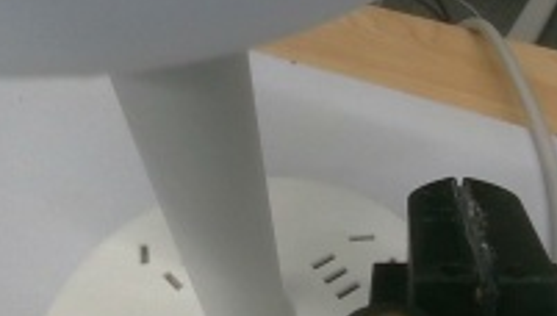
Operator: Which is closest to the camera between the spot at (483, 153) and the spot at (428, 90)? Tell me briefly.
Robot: Should be the spot at (483, 153).
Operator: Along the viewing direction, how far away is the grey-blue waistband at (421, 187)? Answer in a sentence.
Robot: I can't spot any grey-blue waistband.
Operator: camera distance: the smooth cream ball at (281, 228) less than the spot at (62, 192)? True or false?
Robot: The camera can't see the smooth cream ball from here.
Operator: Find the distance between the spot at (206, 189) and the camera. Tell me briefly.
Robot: Roughly 11.7 cm.
